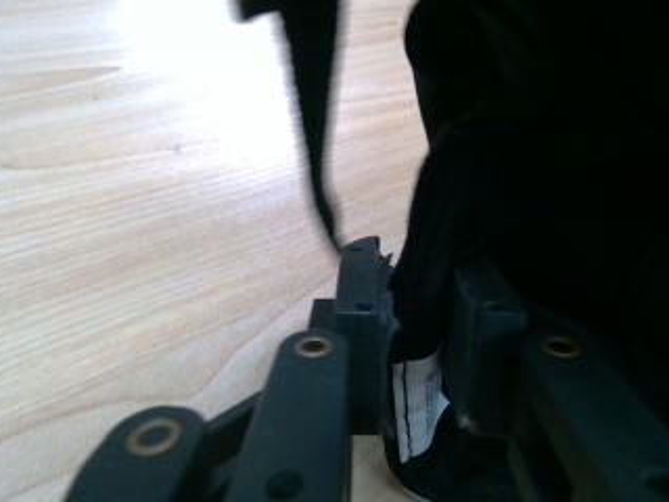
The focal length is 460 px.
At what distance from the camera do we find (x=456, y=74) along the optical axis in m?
0.082

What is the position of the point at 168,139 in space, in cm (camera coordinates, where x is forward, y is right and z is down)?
(18.7, -6.7, -4.5)

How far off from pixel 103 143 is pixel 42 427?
109mm

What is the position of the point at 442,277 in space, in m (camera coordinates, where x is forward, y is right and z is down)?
(0.087, 0.021, 0.005)

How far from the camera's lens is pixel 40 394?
4.66 inches

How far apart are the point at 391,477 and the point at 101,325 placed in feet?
0.298

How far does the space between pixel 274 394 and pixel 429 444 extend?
0.046 m

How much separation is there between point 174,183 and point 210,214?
0.021m

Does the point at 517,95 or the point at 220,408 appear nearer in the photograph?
the point at 517,95

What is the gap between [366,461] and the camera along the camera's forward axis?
0.390ft

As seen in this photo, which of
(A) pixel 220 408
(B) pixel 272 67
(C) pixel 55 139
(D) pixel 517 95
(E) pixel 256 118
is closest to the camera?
(D) pixel 517 95

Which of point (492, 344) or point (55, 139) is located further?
point (55, 139)

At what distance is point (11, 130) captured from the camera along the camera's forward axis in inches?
6.95

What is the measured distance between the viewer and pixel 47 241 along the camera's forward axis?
14.8 centimetres

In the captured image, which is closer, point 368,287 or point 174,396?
point 368,287

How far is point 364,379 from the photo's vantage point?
0.254ft

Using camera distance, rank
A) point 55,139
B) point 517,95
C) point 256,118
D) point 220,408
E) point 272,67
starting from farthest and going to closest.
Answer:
point 272,67
point 256,118
point 55,139
point 220,408
point 517,95

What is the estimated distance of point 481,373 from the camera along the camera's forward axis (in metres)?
0.076

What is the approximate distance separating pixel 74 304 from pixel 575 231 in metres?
0.133

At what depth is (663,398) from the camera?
0.208 feet

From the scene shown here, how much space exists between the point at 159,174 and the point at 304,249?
63mm

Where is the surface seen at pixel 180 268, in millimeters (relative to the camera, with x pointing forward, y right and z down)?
(149, -49, 6)

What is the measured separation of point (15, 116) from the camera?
7.16 inches
